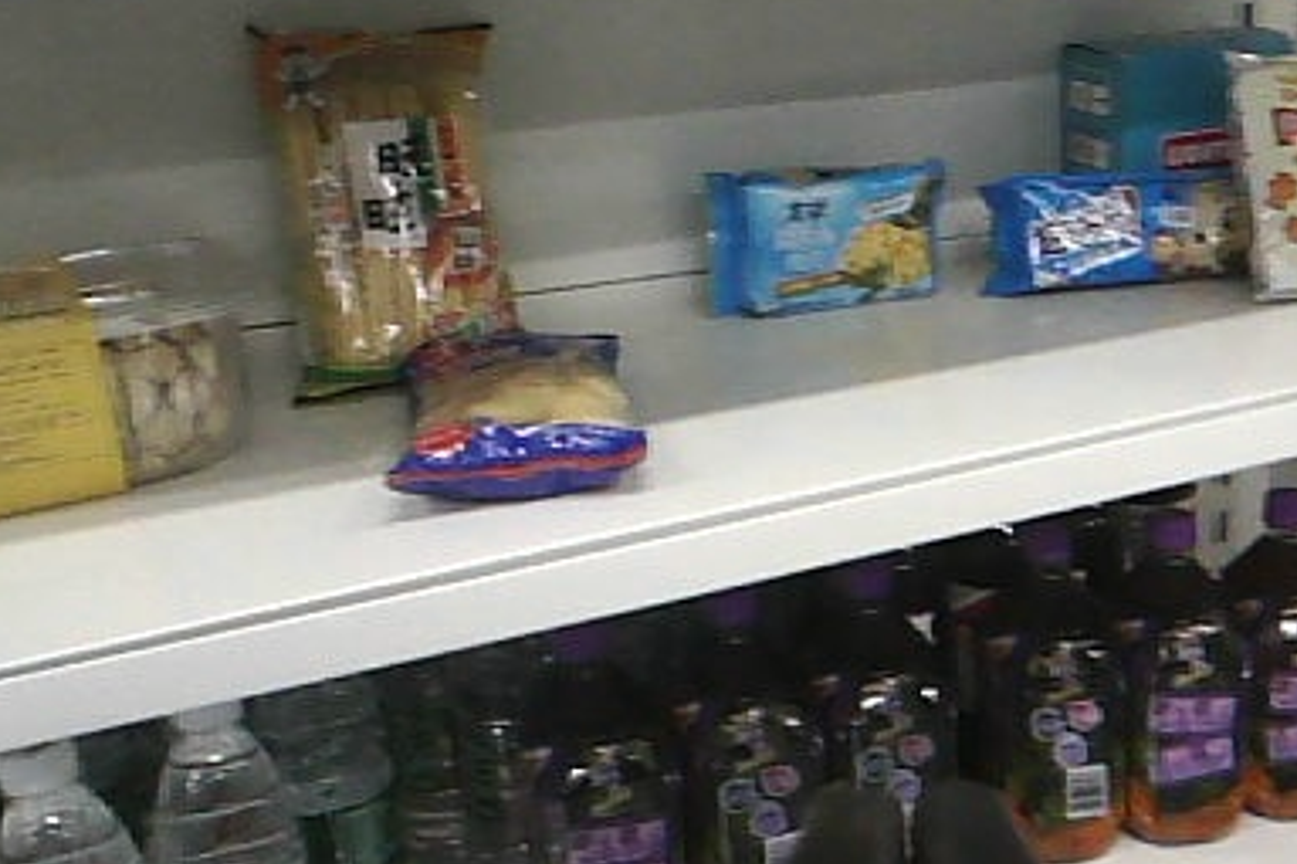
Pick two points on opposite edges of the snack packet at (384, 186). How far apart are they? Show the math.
Actual size ≈ 17.9 cm
Endpoints: (368, 30), (402, 357)
Size in the image = √((402 − 368)² + (357 − 30)²) = 329 px
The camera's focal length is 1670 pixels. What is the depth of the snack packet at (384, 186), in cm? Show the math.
Depth = focal length × actual size / size in the image = 1670 × 17.9 / 329 = 90.9 cm
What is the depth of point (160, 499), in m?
0.790
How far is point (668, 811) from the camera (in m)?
0.890
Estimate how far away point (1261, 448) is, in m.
0.856
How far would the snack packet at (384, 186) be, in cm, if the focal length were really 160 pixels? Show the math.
Depth = focal length × actual size / size in the image = 160 × 17.9 / 329 = 8.7 cm
